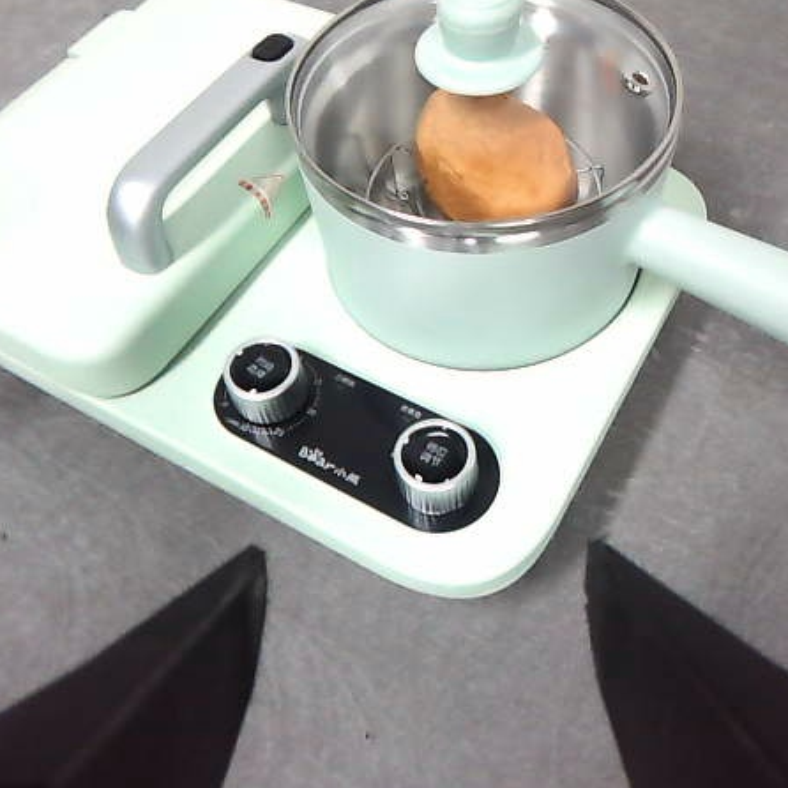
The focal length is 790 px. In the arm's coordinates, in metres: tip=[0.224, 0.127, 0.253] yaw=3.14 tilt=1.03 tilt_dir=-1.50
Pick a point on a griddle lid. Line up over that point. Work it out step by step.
Griddle lid: pixel (57, 223)
Spot straight below the gripper: below the image
Gap right in the image ≈ -0.185 m
Gap up in the image ≈ 0.233 m
Image right, in the arm's axes = (cos(yaw), sin(yaw)) = (cos(3.14), sin(3.14)) = (-1.000, 0.002)
Image up, in the arm's axes = (-sin(yaw), cos(yaw)) = (-0.002, -1.000)
Move = gap right × image right + gap up × image up = -0.185 × (-1.000, 0.002) + 0.233 × (-0.002, -1.000) = (0.185, -0.233) m
New position = tip + move = (0.224, 0.127) + (0.185, -0.233) = (0.409, -0.106) m
Length of the move = √(0.185² + (-0.233)²) = 0.298 m
Lined up before moving (within 0.02 m)? 0.298 ≥ 0.02, so no
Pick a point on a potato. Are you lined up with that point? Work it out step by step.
Potato: pixel (495, 154)
Spot straight below the gripper: below the image
Gap right in the image ≈ 0.019 m
Gap up in the image ≈ 0.211 m
Image right, in the arm's axes = (cos(yaw), sin(yaw)) = (cos(3.14), sin(3.14)) = (-1.000, 0.002)
Image up, in the arm's axes = (-sin(yaw), cos(yaw)) = (-0.002, -1.000)
Move = gap right × image right + gap up × image up = 0.019 × (-1.000, 0.002) + 0.211 × (-0.002, -1.000) = (-0.019, -0.211) m
New position = tip + move = (0.224, 0.127) + (-0.019, -0.211) = (0.205, -0.084) m
Length of the move = √((-0.019)² + (-0.211)²) = 0.212 m
Lined up (within 0.02 m)? 0.212 ≥ 0.02, so no
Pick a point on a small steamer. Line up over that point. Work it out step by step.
Small steamer: pixel (462, 276)
Spot straight below the gripper: below the image
Gap right in the image ≈ 0.003 m
Gap up in the image ≈ 0.163 m
Image right, in the arm's axes = (cos(yaw), sin(yaw)) = (cos(3.14), sin(3.14)) = (-1.000, 0.002)
Image up, in the arm's axes = (-sin(yaw), cos(yaw)) = (-0.002, -1.000)
Move = gap right × image right + gap up × image up = 0.003 × (-1.000, 0.002) + 0.163 × (-0.002, -1.000) = (-0.003, -0.163) m
New position = tip + move = (0.224, 0.127) + (-0.003, -0.163) = (0.221, -0.036) m
Length of the move = √((-0.003)² + (-0.163)²) = 0.163 m
Lined up before moving (within 0.02 m)? 0.163 ≥ 0.02, so no
